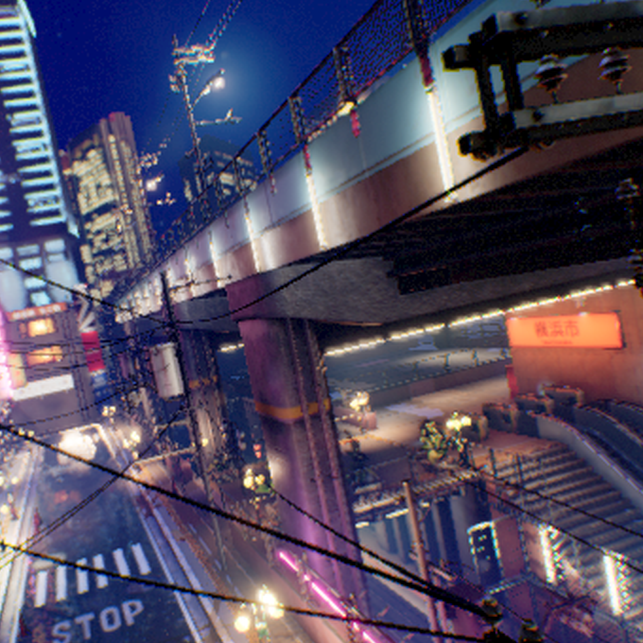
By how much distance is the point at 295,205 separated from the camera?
16.3m

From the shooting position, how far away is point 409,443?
3077 centimetres

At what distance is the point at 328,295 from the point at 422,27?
8891mm

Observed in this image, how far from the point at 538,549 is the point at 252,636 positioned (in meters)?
12.5

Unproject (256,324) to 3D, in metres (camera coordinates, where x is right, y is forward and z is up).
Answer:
(-2.16, 18.95, -0.11)

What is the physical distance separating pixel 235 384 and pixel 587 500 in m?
38.4

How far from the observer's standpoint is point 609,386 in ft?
99.6

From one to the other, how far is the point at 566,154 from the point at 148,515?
78.6ft

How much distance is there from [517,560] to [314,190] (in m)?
17.3

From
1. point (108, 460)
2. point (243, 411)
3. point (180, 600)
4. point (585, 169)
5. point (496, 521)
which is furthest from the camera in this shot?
point (243, 411)

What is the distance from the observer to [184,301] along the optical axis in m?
30.5

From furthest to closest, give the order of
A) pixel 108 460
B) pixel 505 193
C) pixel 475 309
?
1. pixel 108 460
2. pixel 475 309
3. pixel 505 193

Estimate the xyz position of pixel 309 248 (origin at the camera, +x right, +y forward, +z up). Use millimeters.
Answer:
(-446, 16165, 1886)

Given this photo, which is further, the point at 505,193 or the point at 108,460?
the point at 108,460

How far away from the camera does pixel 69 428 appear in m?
57.3

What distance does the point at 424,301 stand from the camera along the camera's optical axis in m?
19.7

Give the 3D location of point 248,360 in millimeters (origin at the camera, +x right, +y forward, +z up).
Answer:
(-2588, 20457, -1339)

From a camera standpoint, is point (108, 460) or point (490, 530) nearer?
point (490, 530)

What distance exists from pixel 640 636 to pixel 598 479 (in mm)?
6857

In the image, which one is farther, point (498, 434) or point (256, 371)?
point (498, 434)

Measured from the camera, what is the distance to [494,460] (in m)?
26.2

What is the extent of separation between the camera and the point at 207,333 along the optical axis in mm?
31487

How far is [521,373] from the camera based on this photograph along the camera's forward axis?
35.2 metres
